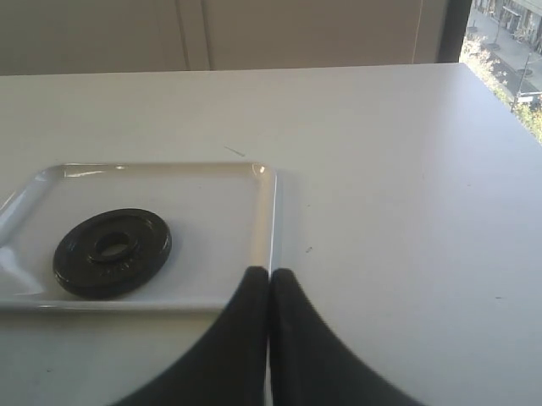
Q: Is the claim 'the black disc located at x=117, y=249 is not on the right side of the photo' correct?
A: Yes.
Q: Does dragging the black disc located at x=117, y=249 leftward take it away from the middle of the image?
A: Yes.
